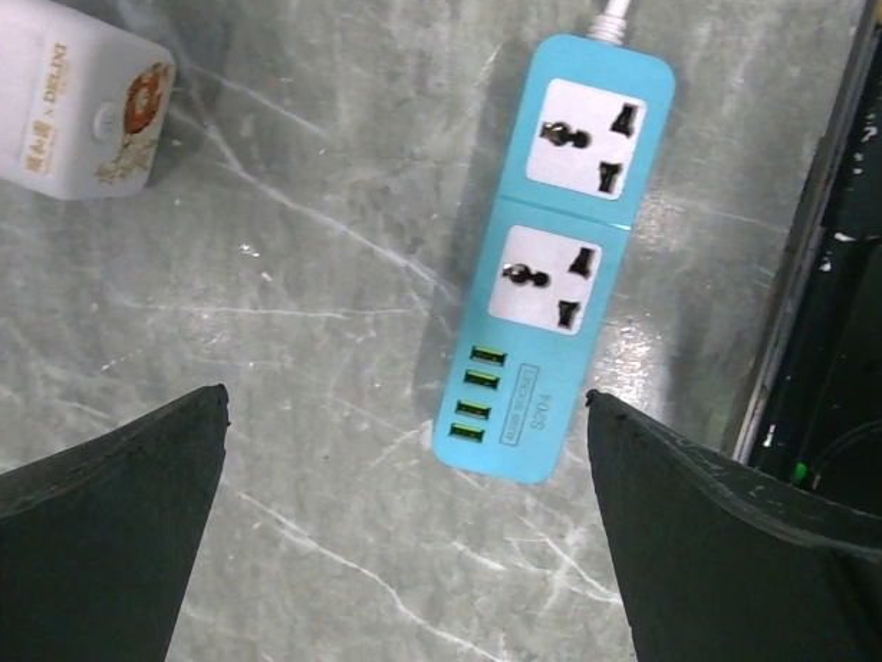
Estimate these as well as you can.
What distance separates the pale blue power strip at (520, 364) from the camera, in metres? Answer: 0.228 m
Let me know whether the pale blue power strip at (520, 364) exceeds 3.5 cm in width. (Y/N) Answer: Y
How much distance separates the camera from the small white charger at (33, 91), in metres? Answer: 0.184 m
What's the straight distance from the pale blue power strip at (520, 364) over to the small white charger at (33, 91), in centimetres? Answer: 18.0 cm
